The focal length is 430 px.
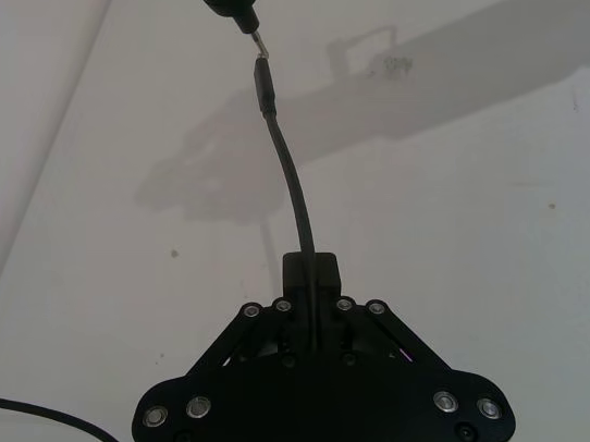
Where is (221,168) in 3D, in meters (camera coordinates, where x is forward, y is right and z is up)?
(0.295, -0.051, 0.037)

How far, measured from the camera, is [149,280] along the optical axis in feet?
0.938

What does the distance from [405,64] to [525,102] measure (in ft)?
0.247

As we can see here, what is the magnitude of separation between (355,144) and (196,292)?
134 millimetres

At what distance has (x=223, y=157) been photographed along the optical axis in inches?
11.73

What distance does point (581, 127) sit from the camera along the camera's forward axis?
8.66 inches

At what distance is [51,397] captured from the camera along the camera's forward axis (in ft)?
0.932

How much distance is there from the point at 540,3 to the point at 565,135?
0.096 meters

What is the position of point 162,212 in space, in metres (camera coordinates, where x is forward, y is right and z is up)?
(0.301, -0.093, 0.006)

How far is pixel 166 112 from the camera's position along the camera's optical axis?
1.112 ft

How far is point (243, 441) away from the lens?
0.093 metres

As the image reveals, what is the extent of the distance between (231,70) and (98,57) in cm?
18.2

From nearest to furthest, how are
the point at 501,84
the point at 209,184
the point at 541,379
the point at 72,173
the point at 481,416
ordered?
the point at 481,416
the point at 541,379
the point at 501,84
the point at 209,184
the point at 72,173

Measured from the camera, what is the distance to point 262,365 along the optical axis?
0.113m

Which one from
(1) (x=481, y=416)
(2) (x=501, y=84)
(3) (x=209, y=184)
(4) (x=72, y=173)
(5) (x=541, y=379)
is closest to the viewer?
(1) (x=481, y=416)

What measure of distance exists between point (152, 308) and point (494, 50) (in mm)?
266

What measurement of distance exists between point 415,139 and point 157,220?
18.1 centimetres

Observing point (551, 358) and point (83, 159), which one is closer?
point (551, 358)

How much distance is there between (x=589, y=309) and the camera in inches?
7.38

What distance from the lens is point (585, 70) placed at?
0.231 metres

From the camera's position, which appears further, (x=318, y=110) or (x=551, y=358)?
(x=318, y=110)

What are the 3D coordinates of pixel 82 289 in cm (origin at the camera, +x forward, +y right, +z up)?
(30.8, -15.3, -4.9)

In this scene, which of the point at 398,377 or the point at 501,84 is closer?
the point at 398,377
